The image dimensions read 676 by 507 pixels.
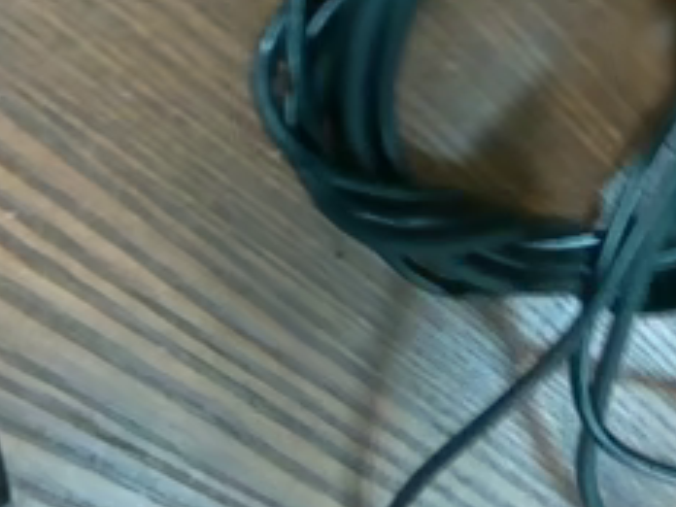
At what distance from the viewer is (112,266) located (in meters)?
0.155

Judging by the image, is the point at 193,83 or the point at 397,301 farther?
the point at 397,301

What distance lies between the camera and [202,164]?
15.0 cm

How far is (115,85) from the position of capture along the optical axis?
0.141 meters

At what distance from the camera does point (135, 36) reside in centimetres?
13.8

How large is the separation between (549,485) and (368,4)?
0.121m

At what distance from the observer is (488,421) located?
18.9cm

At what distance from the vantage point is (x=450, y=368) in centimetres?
18.4

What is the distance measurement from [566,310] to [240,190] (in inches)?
2.81

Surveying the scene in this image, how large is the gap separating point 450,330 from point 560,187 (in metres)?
0.034

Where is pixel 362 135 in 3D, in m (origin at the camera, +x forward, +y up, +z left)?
(0.144, 0.018, -0.004)

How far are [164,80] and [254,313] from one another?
4.5 cm

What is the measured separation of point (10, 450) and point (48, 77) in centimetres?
6.5

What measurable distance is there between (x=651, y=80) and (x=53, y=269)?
10.7cm

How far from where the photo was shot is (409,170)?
15.8cm

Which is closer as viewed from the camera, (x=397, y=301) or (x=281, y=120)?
(x=281, y=120)

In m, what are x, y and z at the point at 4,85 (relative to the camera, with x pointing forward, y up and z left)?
(0.137, 0.024, 0.047)

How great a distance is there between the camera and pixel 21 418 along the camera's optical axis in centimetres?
16.3

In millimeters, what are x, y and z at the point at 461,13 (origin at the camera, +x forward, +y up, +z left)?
(150, 39, -20)

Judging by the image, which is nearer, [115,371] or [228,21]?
[228,21]

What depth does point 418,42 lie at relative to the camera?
15.0cm
